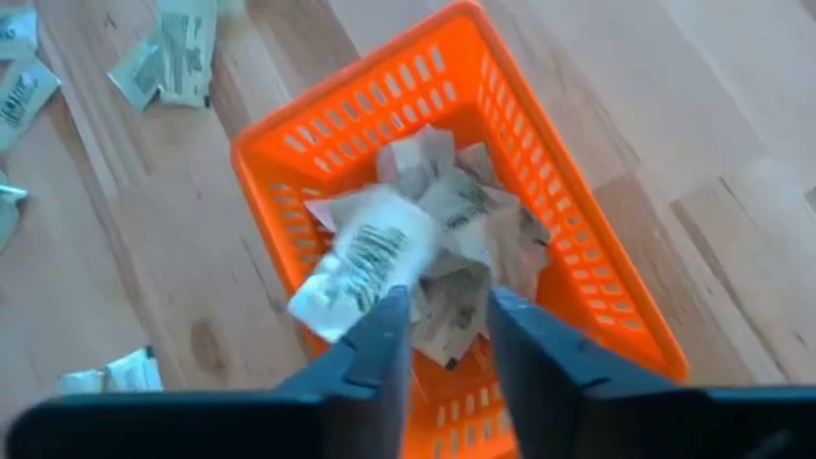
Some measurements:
The left/right displacement of the blurred packet @ (364,260) relative to the tool tip is 1 inch left.
The blurred packet @ (364,260) appears at a camera distance of 6 inches.
